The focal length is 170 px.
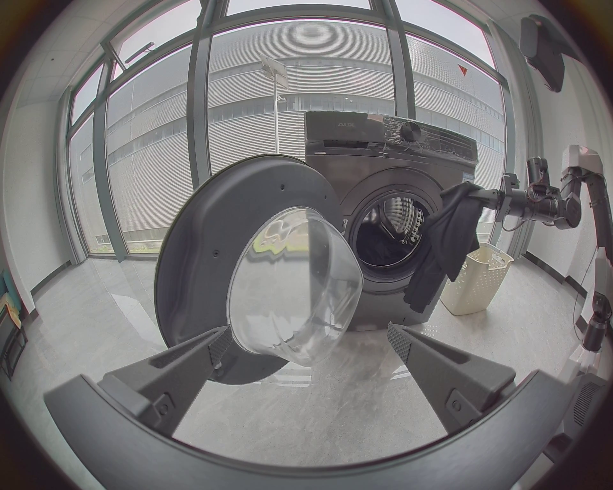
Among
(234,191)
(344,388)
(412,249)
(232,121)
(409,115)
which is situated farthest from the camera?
(232,121)

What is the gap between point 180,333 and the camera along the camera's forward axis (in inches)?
5.72

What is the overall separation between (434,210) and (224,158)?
4.403 ft

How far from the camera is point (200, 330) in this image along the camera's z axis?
16.4cm

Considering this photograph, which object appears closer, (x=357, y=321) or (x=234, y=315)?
(x=234, y=315)

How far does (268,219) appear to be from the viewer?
22.1 cm

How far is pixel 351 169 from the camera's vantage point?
0.420m

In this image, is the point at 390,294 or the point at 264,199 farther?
the point at 390,294

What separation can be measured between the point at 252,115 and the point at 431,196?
1235 millimetres

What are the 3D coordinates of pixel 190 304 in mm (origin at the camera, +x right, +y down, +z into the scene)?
(-126, 65, 151)

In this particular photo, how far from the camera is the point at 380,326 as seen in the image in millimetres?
672

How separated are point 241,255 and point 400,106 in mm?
1382

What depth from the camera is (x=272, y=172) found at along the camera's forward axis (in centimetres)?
20.7

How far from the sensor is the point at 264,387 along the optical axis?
475 mm

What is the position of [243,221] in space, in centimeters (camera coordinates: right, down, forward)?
(-7.5, -2.8, 18.9)

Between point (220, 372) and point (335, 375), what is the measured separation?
0.500 meters

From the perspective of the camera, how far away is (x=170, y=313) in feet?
0.460

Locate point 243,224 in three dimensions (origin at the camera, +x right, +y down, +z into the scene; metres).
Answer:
(-0.075, -0.024, 0.191)

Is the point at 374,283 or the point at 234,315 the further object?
the point at 374,283

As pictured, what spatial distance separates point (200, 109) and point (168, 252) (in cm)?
135.2

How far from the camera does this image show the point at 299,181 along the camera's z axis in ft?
0.833

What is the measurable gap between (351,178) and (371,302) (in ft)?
1.536

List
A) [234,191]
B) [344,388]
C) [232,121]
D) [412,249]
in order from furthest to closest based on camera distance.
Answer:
[232,121] > [412,249] > [344,388] > [234,191]
